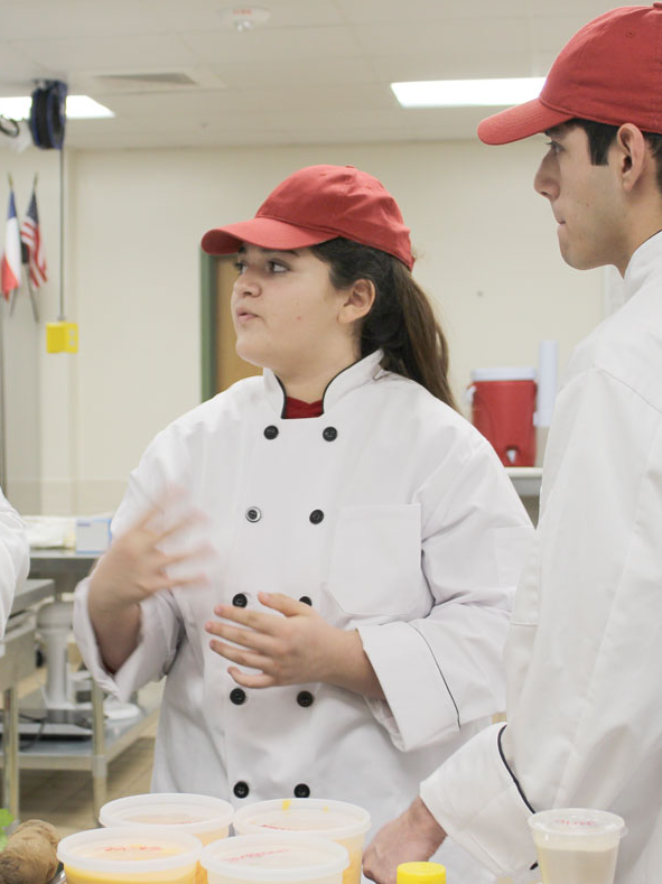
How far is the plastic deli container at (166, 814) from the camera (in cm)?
122.9
